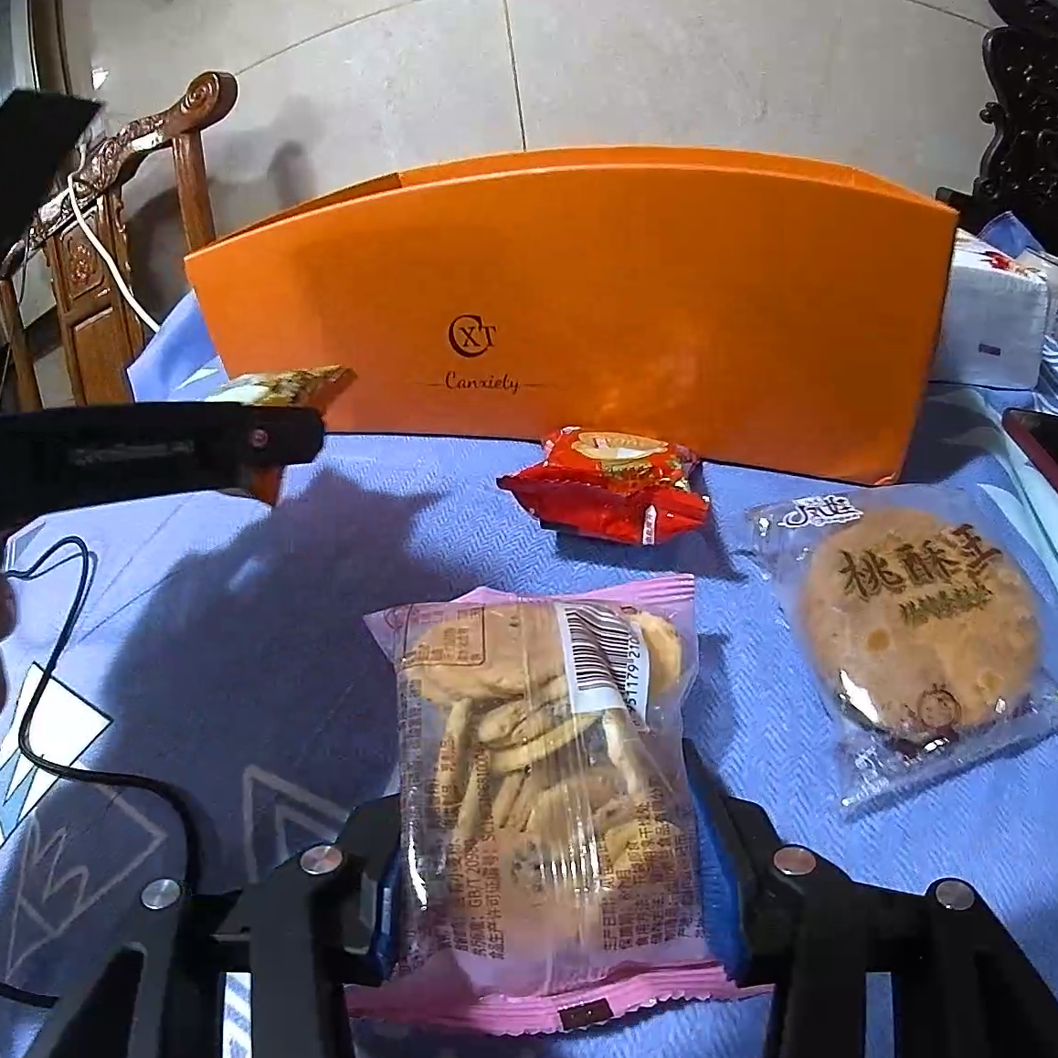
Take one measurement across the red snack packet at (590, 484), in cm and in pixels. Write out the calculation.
Physical size ≈ 5.8 cm
Endpoints: (509, 475), (706, 499)
Size in the image = √((706 - 509)² + (499 - 475)²) = 198 px
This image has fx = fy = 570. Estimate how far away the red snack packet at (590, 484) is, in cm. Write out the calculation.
Distance = focal length × physical size / size in the image = 570 × 5.8 / 198 = 16.7 cm
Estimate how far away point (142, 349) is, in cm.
50.3
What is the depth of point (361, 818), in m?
0.091
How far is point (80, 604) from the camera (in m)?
0.205
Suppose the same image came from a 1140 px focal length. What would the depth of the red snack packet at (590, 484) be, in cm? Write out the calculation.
Distance = focal length × physical size / size in the image = 1140 × 5.8 / 198 = 33.4 cm
